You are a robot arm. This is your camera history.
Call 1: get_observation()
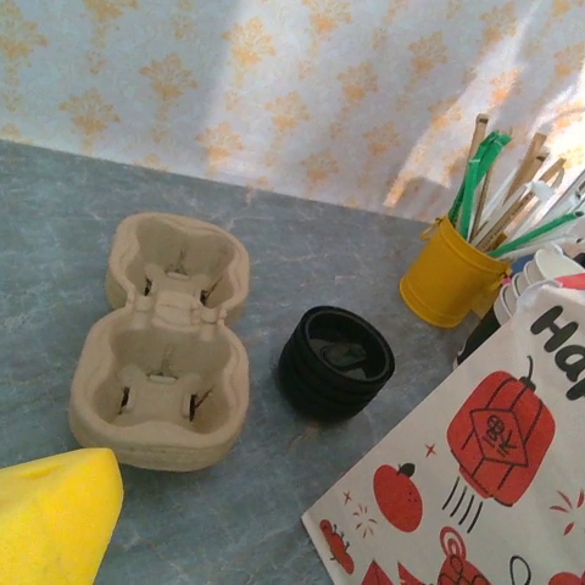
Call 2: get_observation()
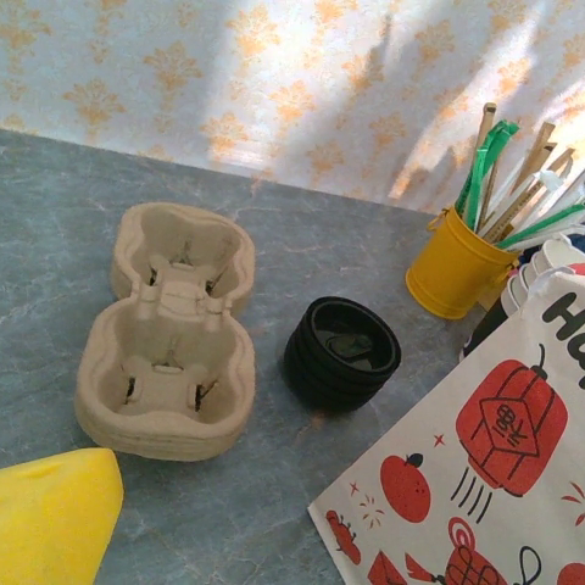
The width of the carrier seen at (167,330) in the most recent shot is 4.0 inches.
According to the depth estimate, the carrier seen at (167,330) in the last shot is 13.2 inches from the camera.
